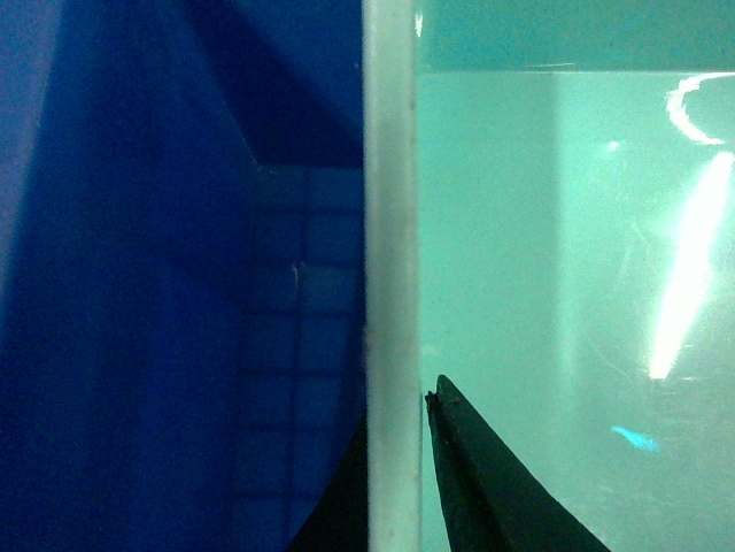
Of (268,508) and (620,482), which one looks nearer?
(620,482)

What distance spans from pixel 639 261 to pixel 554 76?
6.6cm

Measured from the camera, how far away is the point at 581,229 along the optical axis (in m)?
0.148

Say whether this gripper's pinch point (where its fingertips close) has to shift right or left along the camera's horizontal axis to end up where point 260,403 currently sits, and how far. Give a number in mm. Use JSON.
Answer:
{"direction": "left", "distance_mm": 69}

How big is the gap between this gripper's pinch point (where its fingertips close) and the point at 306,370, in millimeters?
151

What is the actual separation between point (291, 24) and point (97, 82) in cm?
9.2

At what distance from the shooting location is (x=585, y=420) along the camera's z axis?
14.6cm

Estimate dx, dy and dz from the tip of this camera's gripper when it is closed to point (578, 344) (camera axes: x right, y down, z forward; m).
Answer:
(0.054, -0.005, 0.046)

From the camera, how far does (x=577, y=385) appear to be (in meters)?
0.146

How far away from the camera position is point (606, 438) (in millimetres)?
145

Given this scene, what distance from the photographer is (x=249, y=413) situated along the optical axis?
239mm

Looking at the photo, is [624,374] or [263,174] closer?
[624,374]

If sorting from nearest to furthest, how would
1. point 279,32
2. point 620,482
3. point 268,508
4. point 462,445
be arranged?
1. point 462,445
2. point 620,482
3. point 279,32
4. point 268,508

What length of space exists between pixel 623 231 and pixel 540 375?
0.173 ft

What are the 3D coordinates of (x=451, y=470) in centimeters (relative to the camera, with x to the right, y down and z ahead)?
(1.3, 3.3, 8.4)

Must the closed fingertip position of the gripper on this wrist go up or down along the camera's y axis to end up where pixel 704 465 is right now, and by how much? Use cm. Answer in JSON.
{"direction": "down", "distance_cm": 3.4}

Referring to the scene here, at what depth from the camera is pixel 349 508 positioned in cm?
6.5

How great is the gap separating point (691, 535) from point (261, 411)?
0.605ft

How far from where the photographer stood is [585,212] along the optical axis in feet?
0.487

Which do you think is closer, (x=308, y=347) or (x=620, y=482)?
(x=620, y=482)

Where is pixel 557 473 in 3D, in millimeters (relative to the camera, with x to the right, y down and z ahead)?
(57, 59, 148)

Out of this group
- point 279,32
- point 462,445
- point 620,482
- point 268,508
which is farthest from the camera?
point 268,508

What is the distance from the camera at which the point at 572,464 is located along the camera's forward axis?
14.7 centimetres

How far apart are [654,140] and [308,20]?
5.13 inches

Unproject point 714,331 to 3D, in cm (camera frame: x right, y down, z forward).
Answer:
(10.8, 1.4, 14.8)

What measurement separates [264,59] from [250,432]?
0.576ft

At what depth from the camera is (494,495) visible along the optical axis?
0.069 metres
